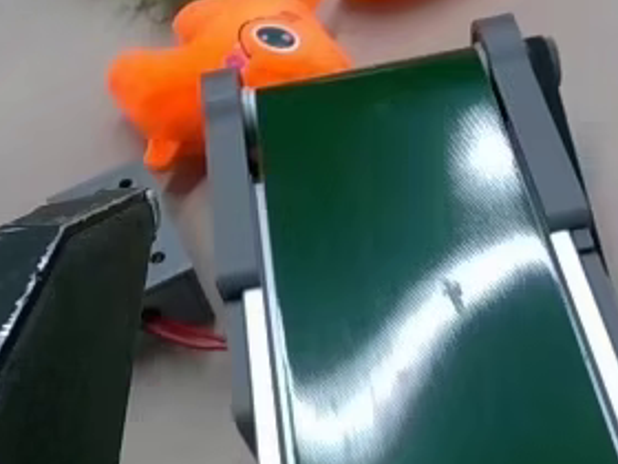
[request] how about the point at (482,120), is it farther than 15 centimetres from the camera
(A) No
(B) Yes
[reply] B
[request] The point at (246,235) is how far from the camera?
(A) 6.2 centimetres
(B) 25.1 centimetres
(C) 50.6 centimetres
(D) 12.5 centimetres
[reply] B
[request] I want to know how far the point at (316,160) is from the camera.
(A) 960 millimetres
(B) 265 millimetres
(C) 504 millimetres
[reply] B
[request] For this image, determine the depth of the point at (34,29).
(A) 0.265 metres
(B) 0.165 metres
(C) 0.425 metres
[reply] C
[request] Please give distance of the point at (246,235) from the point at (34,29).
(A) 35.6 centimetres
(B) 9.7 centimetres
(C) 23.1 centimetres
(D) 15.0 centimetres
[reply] C
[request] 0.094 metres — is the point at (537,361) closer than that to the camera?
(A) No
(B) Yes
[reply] A
